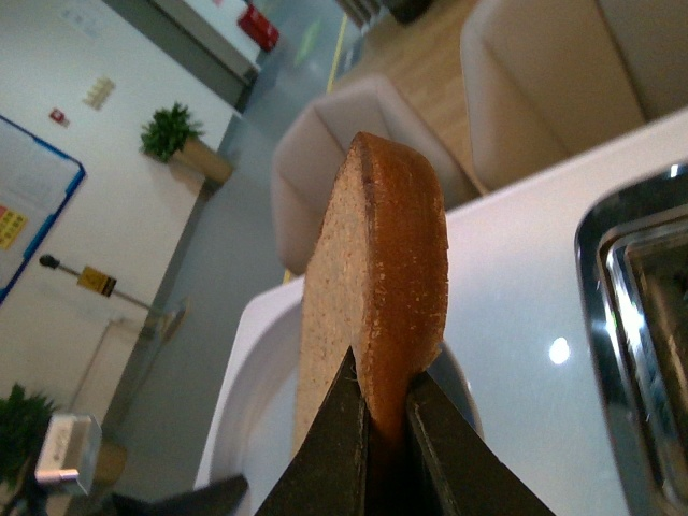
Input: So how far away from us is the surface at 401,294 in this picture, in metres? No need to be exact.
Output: 0.08 metres.
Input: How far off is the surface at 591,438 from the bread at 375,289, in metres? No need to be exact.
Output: 0.43 metres.
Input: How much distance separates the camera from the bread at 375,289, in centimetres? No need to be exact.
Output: 8 centimetres.
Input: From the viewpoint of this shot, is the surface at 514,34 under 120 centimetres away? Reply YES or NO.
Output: YES.
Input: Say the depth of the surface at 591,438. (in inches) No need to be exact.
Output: 16 inches.
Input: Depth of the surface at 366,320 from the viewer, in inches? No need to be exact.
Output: 3 inches.
